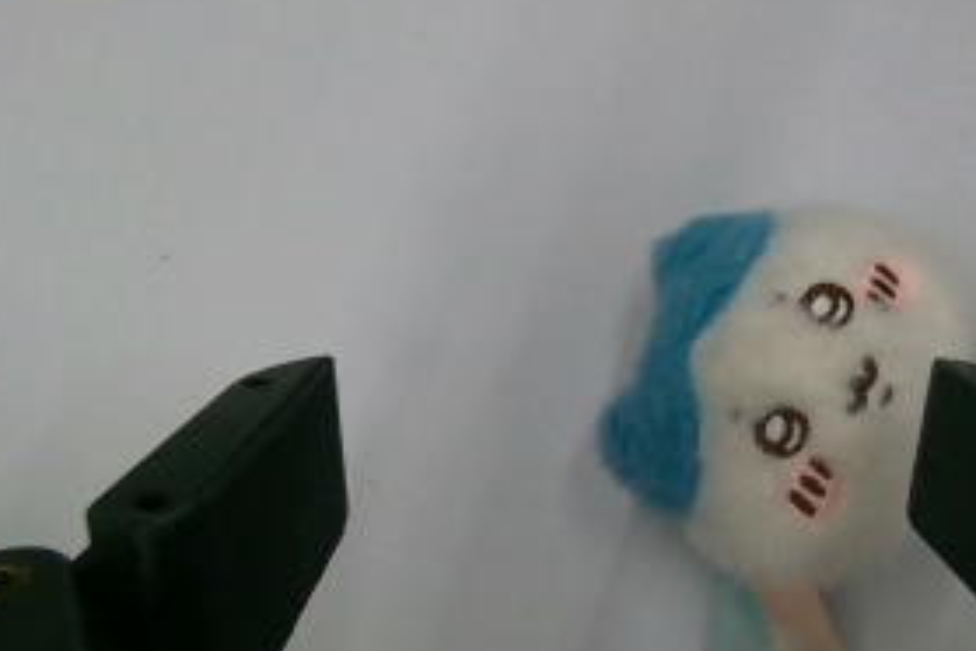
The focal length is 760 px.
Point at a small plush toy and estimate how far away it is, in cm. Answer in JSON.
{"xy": [757, 428], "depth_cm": 11.4}
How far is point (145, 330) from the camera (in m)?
0.189
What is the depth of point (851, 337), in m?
0.113
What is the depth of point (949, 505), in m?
0.092
